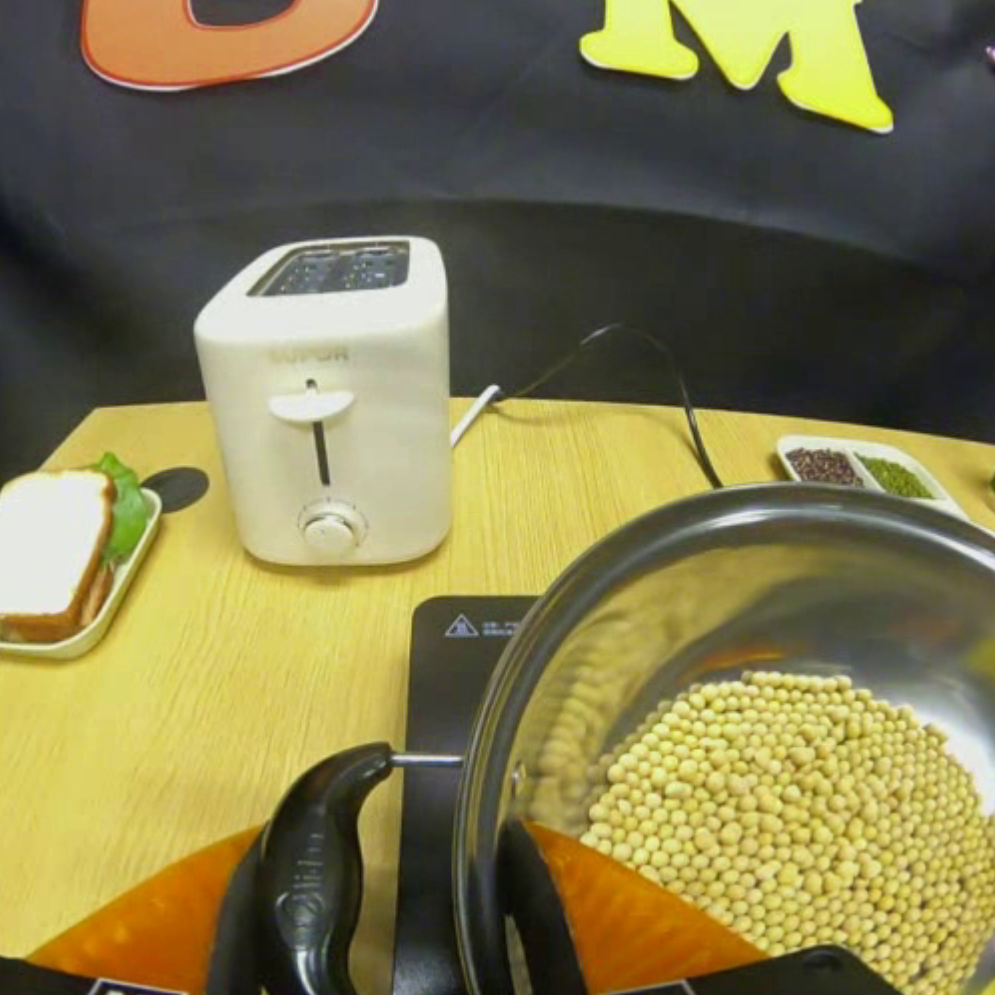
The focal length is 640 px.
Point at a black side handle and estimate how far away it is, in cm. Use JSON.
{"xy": [308, 886], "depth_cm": 11.2}
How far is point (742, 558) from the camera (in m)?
0.195
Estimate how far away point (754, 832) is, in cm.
17.1
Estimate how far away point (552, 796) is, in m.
0.173
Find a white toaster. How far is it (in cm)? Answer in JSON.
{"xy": [326, 372], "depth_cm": 26.2}
